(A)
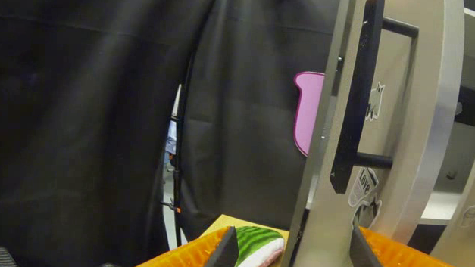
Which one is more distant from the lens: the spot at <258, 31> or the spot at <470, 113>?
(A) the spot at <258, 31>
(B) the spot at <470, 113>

(A) the spot at <258, 31>

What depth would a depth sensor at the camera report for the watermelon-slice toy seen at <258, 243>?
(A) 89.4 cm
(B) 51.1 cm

(B) 51.1 cm

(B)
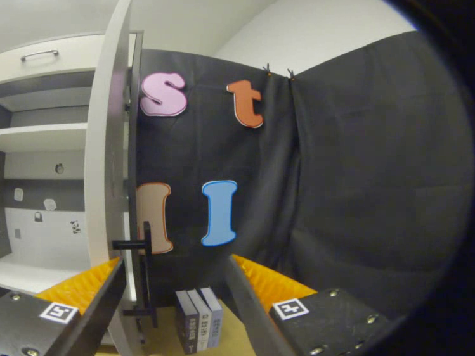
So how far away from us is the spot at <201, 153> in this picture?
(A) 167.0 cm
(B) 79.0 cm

(B) 79.0 cm

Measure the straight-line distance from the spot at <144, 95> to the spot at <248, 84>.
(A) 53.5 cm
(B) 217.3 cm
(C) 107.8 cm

(A) 53.5 cm

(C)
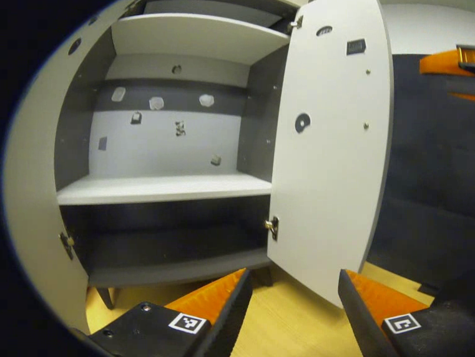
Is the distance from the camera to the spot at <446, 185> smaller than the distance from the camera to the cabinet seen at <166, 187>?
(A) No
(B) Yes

(A) No

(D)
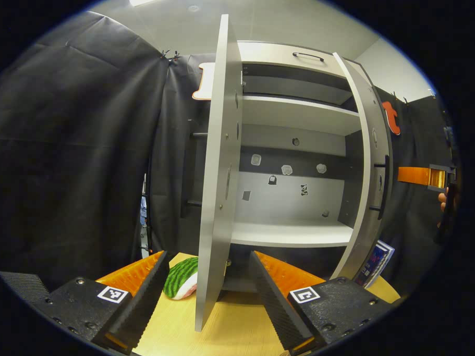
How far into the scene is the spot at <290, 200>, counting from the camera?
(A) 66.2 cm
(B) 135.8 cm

(A) 66.2 cm

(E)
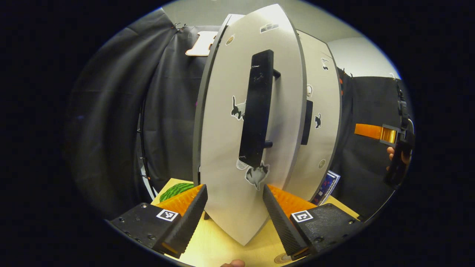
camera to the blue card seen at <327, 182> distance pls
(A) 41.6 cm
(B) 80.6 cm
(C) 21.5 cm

(A) 41.6 cm

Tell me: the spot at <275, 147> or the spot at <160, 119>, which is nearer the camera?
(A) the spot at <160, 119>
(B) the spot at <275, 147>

(B) the spot at <275, 147>

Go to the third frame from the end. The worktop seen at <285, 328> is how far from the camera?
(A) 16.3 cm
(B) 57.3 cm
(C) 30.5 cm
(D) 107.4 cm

(C) 30.5 cm

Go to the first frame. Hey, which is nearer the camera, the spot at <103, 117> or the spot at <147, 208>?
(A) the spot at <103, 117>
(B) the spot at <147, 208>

(A) the spot at <103, 117>

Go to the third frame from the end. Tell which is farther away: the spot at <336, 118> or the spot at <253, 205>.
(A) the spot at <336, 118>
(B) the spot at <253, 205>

(B) the spot at <253, 205>

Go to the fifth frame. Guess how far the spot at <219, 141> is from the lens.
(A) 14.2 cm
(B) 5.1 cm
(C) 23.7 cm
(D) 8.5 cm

(C) 23.7 cm

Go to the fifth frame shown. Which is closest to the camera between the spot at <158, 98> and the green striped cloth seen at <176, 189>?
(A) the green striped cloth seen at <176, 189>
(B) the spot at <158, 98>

(A) the green striped cloth seen at <176, 189>

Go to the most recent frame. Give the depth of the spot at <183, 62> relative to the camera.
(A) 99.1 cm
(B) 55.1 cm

(B) 55.1 cm

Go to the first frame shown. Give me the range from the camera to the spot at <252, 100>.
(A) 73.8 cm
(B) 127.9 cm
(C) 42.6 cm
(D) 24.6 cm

(A) 73.8 cm

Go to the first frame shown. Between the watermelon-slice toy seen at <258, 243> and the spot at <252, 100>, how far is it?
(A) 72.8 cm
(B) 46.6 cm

(B) 46.6 cm

